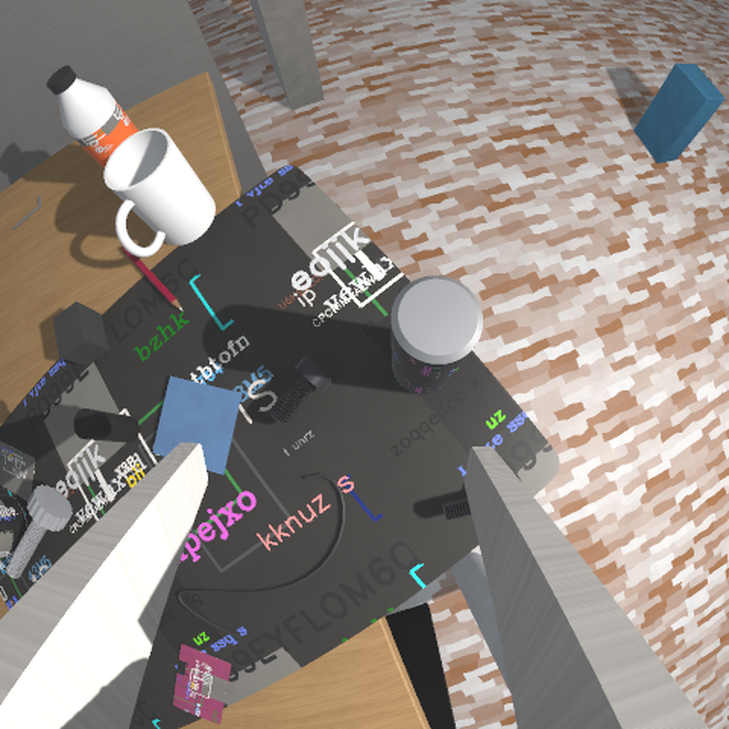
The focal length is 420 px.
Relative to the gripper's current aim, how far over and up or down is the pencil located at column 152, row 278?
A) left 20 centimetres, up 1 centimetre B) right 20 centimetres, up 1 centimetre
A
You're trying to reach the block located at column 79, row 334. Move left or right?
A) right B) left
B
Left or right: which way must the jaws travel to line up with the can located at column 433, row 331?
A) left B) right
B
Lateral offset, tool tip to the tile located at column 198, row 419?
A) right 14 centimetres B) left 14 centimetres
B
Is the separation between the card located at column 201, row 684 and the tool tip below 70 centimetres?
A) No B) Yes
B
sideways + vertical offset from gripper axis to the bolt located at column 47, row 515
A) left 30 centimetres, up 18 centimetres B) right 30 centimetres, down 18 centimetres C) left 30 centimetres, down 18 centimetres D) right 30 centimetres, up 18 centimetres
C
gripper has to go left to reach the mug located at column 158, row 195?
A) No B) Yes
B
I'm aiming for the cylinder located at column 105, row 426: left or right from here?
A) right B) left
B
